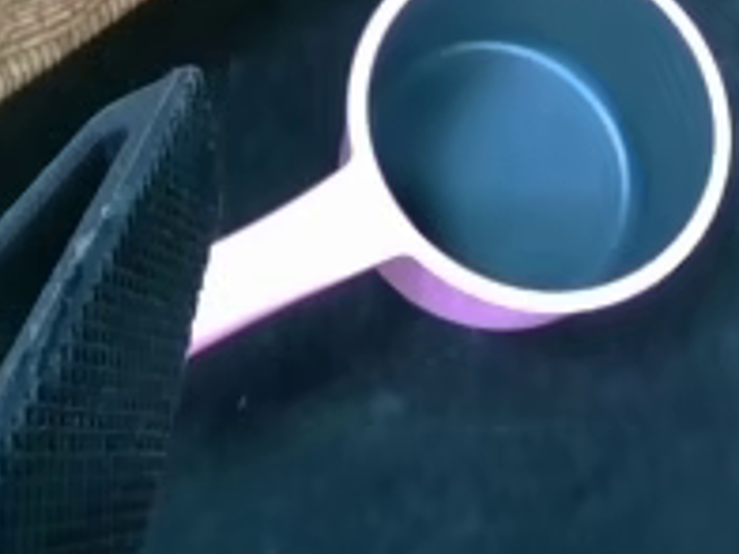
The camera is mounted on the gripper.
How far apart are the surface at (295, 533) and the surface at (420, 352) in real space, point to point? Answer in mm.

Straight line: 50mm.

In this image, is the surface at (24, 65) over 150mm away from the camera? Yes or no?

Yes.

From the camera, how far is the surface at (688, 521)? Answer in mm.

Estimated at 305mm.

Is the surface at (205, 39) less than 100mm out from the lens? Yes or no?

No.

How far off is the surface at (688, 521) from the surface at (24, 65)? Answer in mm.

About 194mm, straight-line.

